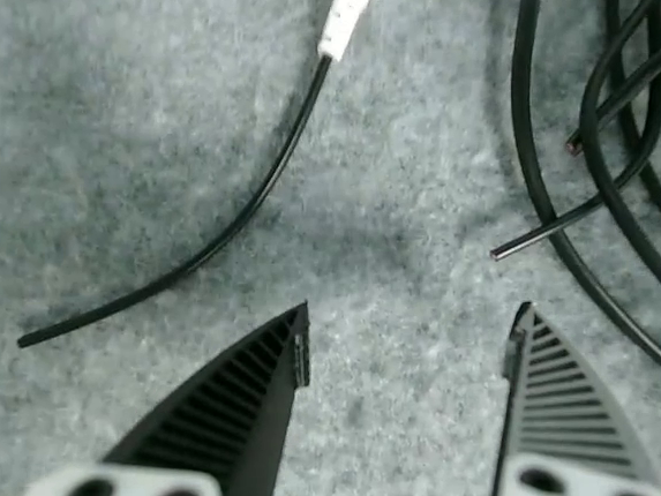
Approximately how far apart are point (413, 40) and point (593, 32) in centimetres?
5.4

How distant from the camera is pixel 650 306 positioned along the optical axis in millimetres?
152

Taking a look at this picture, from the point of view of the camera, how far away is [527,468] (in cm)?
7.4

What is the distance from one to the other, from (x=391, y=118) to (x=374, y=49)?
0.071 feet

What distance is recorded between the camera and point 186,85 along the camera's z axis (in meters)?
0.159

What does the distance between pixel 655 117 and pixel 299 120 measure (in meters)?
0.102

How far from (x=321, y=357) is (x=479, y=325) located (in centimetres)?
4.7

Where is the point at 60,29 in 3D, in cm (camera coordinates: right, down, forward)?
(-8.2, -6.7, 16.0)

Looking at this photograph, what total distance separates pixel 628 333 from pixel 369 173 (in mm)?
88

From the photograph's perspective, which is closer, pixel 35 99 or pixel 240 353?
pixel 240 353

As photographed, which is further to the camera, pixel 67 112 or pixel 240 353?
pixel 67 112

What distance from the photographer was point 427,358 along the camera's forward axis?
0.152 meters

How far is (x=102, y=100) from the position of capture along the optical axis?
159mm

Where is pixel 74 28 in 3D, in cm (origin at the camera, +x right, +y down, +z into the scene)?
(-7.8, -6.7, 16.0)

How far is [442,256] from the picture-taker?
15.4cm

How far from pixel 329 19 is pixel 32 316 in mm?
123

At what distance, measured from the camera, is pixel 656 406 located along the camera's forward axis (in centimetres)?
15.1

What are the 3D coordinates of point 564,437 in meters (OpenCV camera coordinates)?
(0.037, 0.030, 0.082)

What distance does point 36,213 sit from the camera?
0.158 m

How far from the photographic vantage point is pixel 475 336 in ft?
0.499

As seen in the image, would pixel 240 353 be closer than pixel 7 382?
Yes
